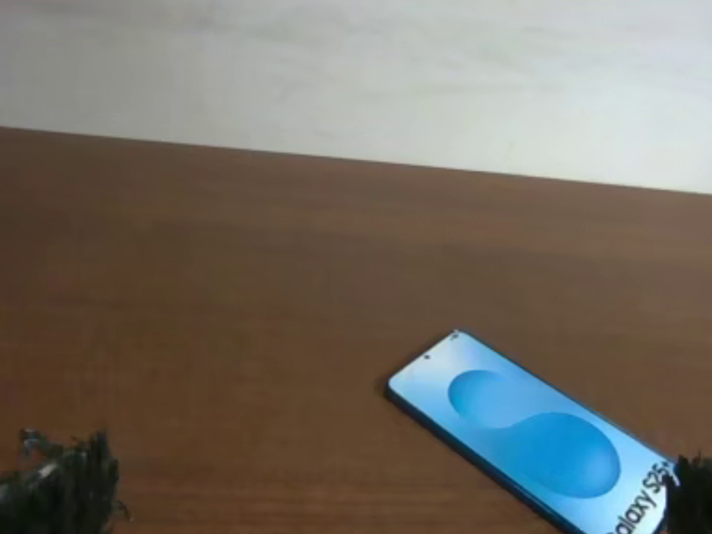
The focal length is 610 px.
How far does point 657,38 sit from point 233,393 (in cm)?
48.8

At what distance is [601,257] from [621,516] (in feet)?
0.875

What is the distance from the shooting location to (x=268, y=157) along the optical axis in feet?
2.014

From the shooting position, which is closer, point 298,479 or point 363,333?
point 298,479

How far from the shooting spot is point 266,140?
623 mm

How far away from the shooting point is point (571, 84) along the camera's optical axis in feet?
1.866

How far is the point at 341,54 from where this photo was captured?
571mm

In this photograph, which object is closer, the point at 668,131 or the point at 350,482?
the point at 350,482

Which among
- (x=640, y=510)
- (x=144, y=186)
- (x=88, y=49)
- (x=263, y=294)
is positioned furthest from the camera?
(x=88, y=49)

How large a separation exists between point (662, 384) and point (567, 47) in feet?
1.087

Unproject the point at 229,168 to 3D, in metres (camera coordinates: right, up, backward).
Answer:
(-0.119, 0.094, -0.587)

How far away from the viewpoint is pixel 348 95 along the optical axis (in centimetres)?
59.2

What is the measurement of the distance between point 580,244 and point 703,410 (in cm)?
19.4

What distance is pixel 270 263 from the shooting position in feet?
1.508

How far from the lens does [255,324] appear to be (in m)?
0.400

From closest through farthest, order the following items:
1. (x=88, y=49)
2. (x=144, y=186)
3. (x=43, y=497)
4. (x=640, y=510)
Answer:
(x=43, y=497) < (x=640, y=510) < (x=144, y=186) < (x=88, y=49)

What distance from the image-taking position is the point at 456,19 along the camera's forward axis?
0.544 metres

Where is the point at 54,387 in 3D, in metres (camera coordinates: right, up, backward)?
(-0.165, -0.067, -0.345)

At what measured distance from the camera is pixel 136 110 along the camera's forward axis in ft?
2.018

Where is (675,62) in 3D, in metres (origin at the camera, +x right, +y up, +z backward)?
(0.303, 0.194, -0.548)

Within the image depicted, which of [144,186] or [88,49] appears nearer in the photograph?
[144,186]

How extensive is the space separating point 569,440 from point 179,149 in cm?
46.4

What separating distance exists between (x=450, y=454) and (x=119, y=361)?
0.652ft
